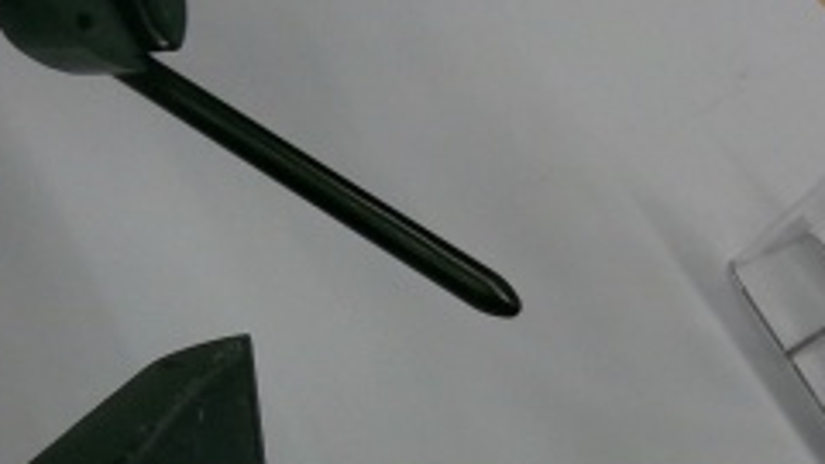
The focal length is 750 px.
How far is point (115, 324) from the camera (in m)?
0.205
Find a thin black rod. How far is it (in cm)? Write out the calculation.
Position in the image: (159, 84)
Edge pixels: (141, 73), (516, 310)
Size in pixels = √((516 - 141)² + (310 - 73)²) = 444 px
Real size ≈ 8.2 cm
Distance = focal length · real size / size in pixels = 750 · 8.2 / 444 = 13.9 cm
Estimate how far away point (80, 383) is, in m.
0.195
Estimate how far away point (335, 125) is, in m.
0.262
